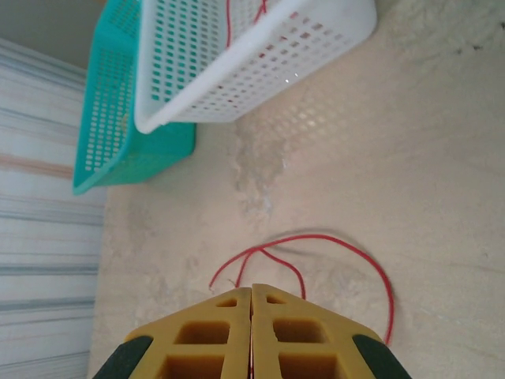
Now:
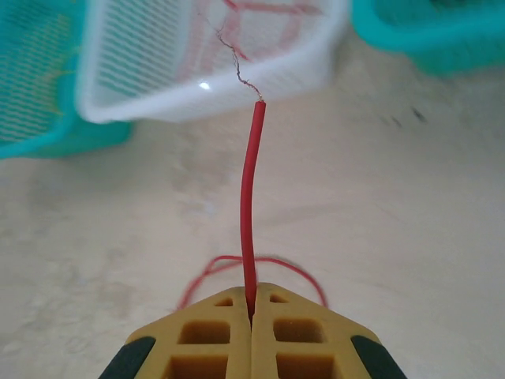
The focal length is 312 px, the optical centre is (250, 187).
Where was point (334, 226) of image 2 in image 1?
[406, 198]
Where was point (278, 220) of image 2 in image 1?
[339, 203]
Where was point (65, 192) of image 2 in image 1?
[151, 210]
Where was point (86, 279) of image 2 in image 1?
[171, 289]
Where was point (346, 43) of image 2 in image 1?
out of view
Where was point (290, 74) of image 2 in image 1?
[316, 26]
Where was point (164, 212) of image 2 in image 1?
[227, 214]
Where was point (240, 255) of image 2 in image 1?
[301, 249]
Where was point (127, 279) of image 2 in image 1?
[202, 286]
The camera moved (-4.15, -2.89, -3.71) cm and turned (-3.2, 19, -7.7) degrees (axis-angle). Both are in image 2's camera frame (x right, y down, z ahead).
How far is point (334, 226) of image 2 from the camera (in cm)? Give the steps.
Match in image 1: (406, 198)
Lens distortion: small
Corrected for the turn = (406, 198) rotated by (3.2, -19, 7.7) degrees = (290, 192)
Parallax in x = 290 - 334 = -44 px
Pixels from centre = 290 - 250 = 40 px
Depth = (focal length * move right - pixels from centre * move ahead) / parallax = (312 * (-4.15) - 40 * (-3.71)) / (-44) = (-1294.8 - (-148.4)) / (-44) = -1146.4 / (-44) = 26.1 cm
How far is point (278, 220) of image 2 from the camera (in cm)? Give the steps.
Match in image 1: (339, 203)
Lens distortion: small
Corrected for the turn = (339, 203) rotated by (3.2, -19, 7.7) degrees = (232, 190)
Parallax in x = 232 - 278 = -46 px
Pixels from centre = 232 - 250 = -18 px
Depth = (focal length * move right - pixels from centre * move ahead) / parallax = (312 * (-4.15) - (-18) * (-3.71)) / (-46) = (-1294.8 - 66.78) / (-46) = -1361.58 / (-46) = 29.6 cm
